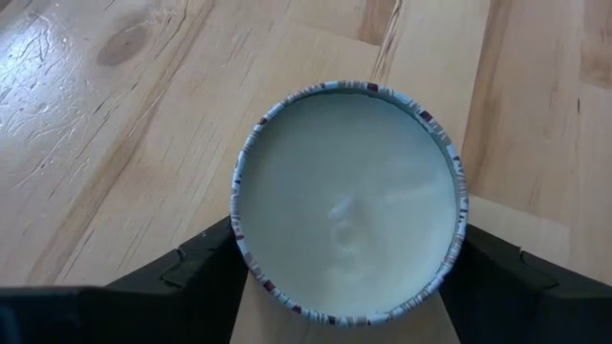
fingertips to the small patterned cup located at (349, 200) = 0.026 metres
